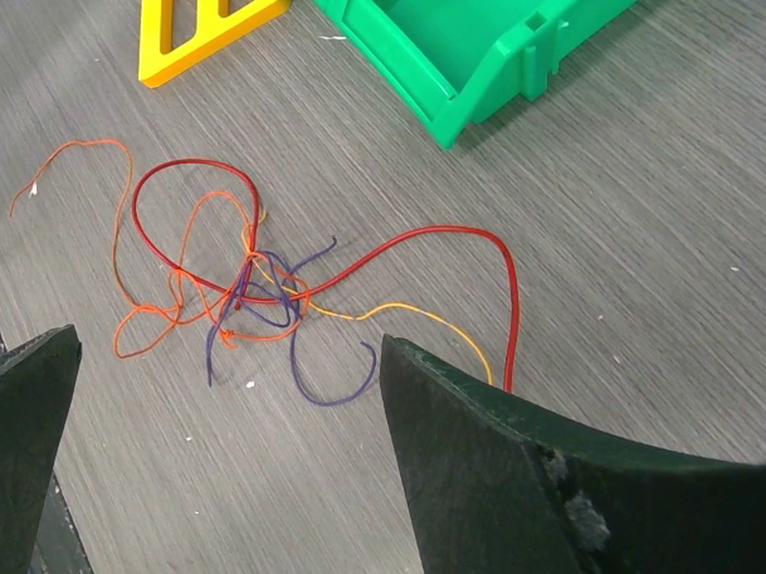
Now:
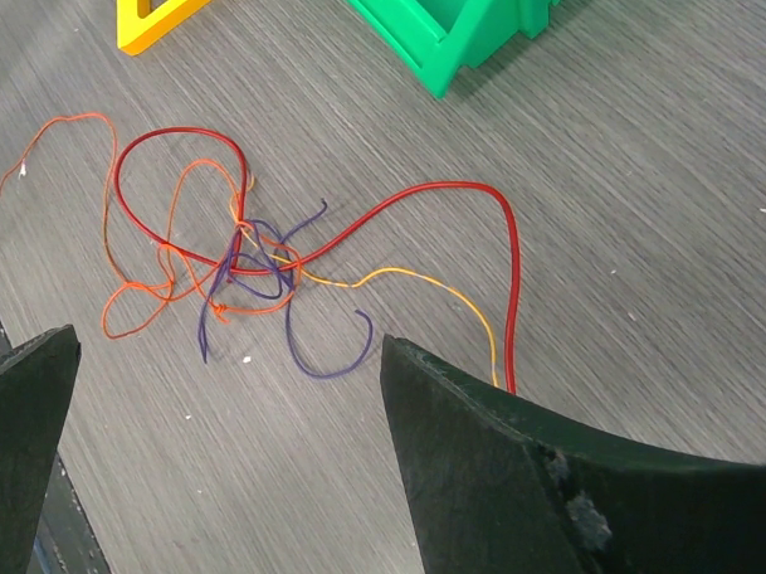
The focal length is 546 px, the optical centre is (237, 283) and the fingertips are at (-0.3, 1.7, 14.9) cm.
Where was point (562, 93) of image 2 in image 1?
[557, 152]
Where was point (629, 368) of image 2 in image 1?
[614, 407]
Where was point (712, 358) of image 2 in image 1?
[688, 400]
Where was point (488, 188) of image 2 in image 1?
[488, 234]
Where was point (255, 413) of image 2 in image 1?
[257, 437]
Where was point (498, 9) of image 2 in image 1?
[504, 75]
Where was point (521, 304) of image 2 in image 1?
[518, 340]
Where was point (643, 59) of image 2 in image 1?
[629, 127]
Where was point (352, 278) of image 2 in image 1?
[357, 311]
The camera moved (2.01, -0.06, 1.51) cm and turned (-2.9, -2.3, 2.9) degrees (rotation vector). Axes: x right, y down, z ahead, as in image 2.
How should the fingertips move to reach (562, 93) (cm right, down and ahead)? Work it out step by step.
Match in image 1: (557, 152)
Lens distortion: small
With the camera's turn undone = (557, 152) rotated by (2.9, 2.3, -2.9) degrees = (584, 101)
Disparity in x = 584 - 562 = 22 px
Pixels from centre = 584 - 237 = 347 px
Depth = (focal length × move right - pixels from centre × move ahead) / disparity = (546 × 2.01 - 347 × 1.51) / 22 = (1097.46 - 523.97) / 22 = 573.49 / 22 = 26.1 cm
Right of the camera ≈ 15.7 cm
Down from the camera ≈ -9.2 cm
From the fingertips = (right, down, depth) - fingertips = (15.7, -9.2, 26.1) - (-0.3, 1.7, 14.9) = (16.0, -10.9, 11.2) cm
Would the fingertips close on that exact spot? no
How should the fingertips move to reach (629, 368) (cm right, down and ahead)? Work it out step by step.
Match in image 1: (614, 407)
Lens distortion: small
With the camera's turn undone = (614, 407) rotated by (2.9, 2.3, -2.9) degrees = (649, 361)
Disparity in x = 649 - 629 = 20 px
Pixels from centre = 649 - 237 = 412 px
Depth = (focal length × move right - pixels from centre × move ahead) / disparity = (546 × 2.01 - 412 × 1.51) / 20 = (1097.46 - 622.12) / 20 = 475.34 / 20 = 23.8 cm
Right of the camera ≈ 17.3 cm
Down from the camera ≈ 3.7 cm
From the fingertips = (right, down, depth) - fingertips = (17.3, 3.7, 23.8) - (-0.3, 1.7, 14.9) = (17.6, 2.0, 8.9) cm
Would the fingertips close on that exact spot? no
